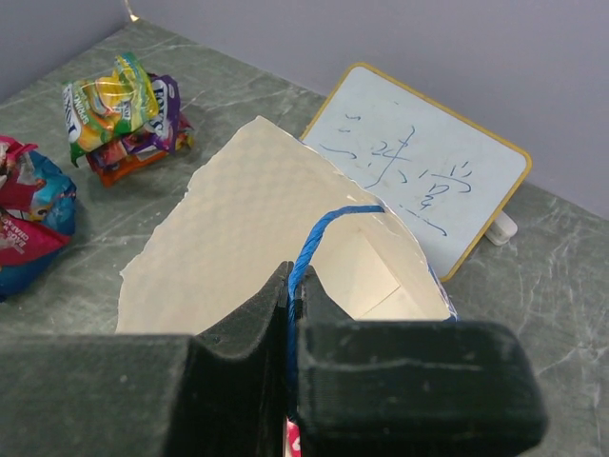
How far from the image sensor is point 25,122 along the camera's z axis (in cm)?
65.2

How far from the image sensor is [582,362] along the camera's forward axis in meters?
0.486

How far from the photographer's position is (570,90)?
51.2cm

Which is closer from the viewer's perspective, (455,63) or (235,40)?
(455,63)

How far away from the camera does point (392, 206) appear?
53.4cm

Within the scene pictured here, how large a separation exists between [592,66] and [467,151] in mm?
184

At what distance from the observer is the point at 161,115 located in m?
0.535

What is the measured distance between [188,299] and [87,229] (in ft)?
1.148

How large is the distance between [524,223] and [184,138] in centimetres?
57.5

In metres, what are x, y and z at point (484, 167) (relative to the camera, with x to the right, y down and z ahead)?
(0.235, -0.080, 0.506)

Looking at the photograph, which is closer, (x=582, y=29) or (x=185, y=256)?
(x=185, y=256)

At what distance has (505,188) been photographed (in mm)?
496

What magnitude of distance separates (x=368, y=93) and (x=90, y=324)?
49.8 centimetres

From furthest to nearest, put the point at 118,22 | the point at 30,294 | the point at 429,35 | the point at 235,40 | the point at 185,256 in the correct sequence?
the point at 118,22 → the point at 235,40 → the point at 429,35 → the point at 30,294 → the point at 185,256

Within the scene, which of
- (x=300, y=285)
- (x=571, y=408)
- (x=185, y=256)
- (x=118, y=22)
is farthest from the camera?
(x=118, y=22)

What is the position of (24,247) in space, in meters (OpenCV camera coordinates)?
(-0.331, 0.024, 0.426)

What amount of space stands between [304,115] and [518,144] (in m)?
0.370

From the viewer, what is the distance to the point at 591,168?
1.890 feet

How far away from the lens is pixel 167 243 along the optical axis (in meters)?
0.272

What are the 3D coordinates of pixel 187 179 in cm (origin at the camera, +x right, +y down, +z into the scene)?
(-20.0, -7.5, 60.5)

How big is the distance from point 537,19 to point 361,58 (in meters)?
0.265

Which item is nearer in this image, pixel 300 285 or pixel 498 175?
pixel 300 285

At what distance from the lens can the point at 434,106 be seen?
1.747 feet
